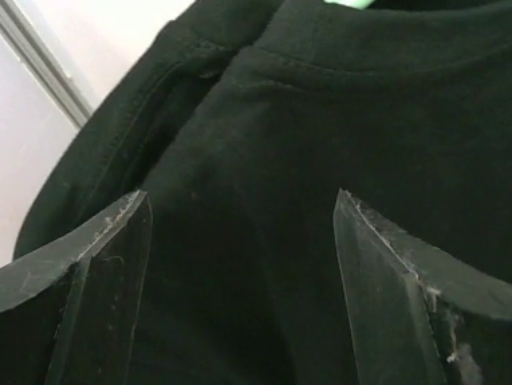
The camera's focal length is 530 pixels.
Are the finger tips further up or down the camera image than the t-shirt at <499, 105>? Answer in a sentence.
In the camera image, the finger tips appear further down.

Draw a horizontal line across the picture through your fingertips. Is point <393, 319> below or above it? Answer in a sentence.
Point <393, 319> appears below the fingertips in the picture.

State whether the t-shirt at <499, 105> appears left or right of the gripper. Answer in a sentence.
With respect to the fingers, the t-shirt at <499, 105> is located on the right.

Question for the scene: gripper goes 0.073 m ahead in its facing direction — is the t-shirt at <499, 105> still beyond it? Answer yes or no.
No

